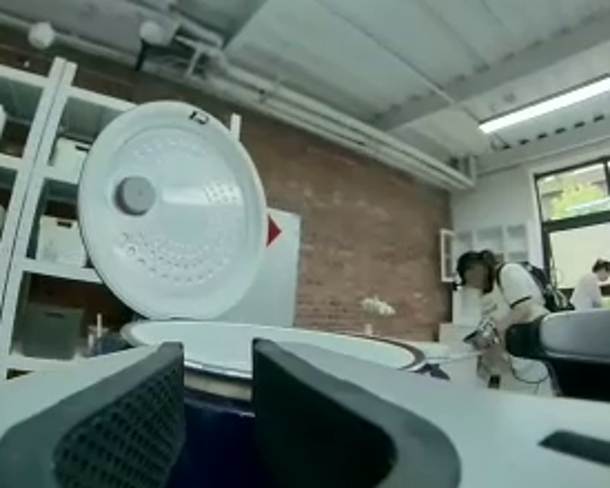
In this image, the depth of the spot at pixel 21,94 is roughly 1.13 m.
The spot at pixel 373,105 has a depth from the camera of 3.24 m.
Straight-line distance, the spot at pixel 21,94 to the spot at pixel 373,105: 3.04 m.
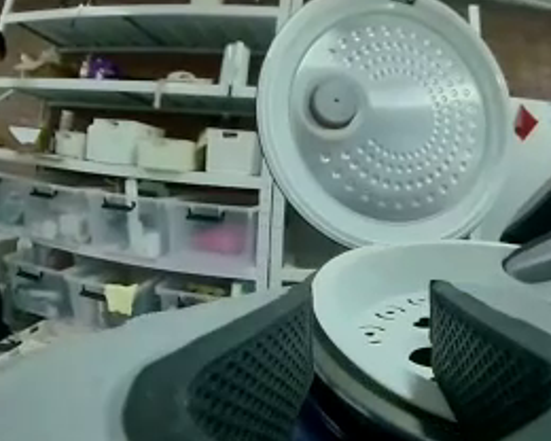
In this image, the depth of the spot at pixel 170,280 is roughly 1.67 m.
The spot at pixel 134,170 has a depth from the camera of 1.54 m.
Straight-line distance, the spot at pixel 170,280 to the spot at pixel 539,1: 3.04 m.
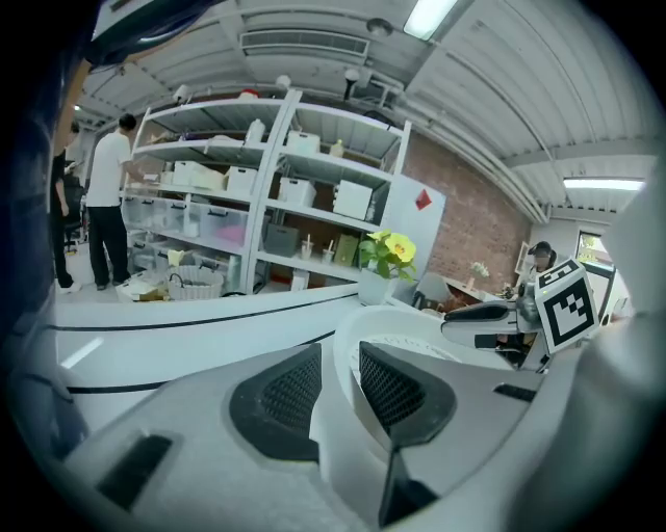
In this image, the depth of the white steamer tray at 406,324 is roughly 0.22 m.
The spot at pixel 244,179 has a depth from the camera of 1.05 m.
Straight-line distance, the white steamer tray at 406,324 to the spot at pixel 406,135: 1.45 m.
